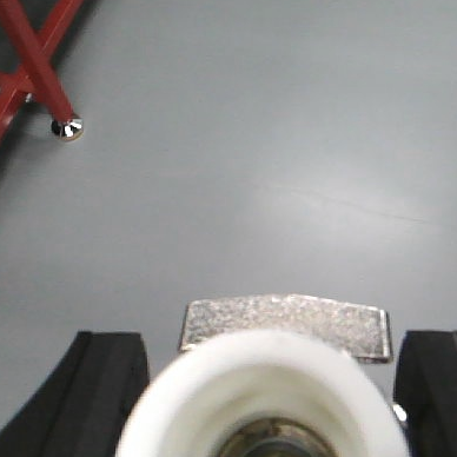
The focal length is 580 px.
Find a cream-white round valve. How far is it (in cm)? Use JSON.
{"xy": [265, 423], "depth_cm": 18.1}
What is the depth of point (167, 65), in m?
1.559
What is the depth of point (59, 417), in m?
0.121
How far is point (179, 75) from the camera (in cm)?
154.1
